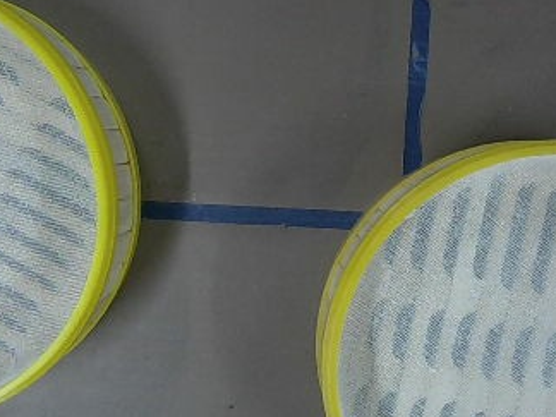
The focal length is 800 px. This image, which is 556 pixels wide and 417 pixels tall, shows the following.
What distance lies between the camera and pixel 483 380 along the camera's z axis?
1.380 ft

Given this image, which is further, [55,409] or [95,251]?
[55,409]

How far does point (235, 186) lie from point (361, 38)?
0.344ft

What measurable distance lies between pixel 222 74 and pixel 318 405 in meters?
0.192

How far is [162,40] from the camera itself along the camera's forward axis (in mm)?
435

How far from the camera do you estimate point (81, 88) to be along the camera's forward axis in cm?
38.1

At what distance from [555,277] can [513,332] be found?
3.6cm

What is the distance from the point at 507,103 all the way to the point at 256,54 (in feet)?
0.454

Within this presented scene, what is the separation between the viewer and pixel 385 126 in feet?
1.429

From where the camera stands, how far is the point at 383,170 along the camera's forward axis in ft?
1.433

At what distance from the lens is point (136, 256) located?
0.443m

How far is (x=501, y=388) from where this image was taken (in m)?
0.421

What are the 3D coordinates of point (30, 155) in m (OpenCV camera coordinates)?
(-0.129, -0.028, 0.417)

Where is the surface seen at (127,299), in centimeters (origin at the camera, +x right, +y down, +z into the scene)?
(-8.4, 5.1, 44.5)

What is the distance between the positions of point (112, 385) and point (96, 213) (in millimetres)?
102

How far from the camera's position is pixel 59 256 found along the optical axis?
0.420 meters

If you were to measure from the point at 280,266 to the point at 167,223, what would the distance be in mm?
67

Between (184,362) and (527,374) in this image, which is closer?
(527,374)

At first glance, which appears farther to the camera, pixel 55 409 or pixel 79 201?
pixel 55 409

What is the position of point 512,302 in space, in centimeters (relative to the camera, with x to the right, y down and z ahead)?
(12.3, 4.9, 41.7)

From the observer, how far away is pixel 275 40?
0.433 meters
